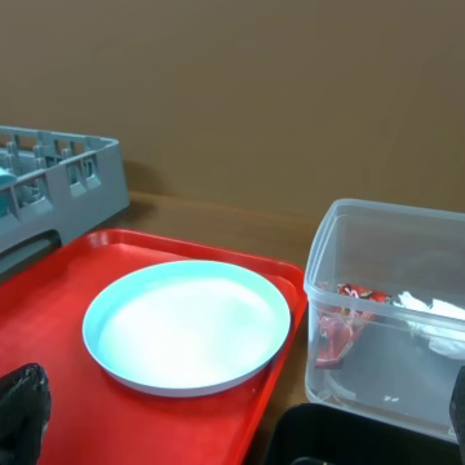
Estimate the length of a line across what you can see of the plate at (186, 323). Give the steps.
Real span ≈ 18.1 cm
Opposite edges: (83, 328), (288, 328)
Span in the image = 288 − 83 = 205 px
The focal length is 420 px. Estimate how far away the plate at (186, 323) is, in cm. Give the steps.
Distance = focal length × real span / span in the image = 420 × 18.1 / 205 = 37.1 cm
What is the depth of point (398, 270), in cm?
42.8
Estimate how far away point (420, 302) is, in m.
0.39
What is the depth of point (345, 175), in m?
0.59
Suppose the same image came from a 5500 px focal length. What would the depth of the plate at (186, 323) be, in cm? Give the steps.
Distance = focal length × real span / span in the image = 5500 × 18.1 / 205 = 485.6 cm
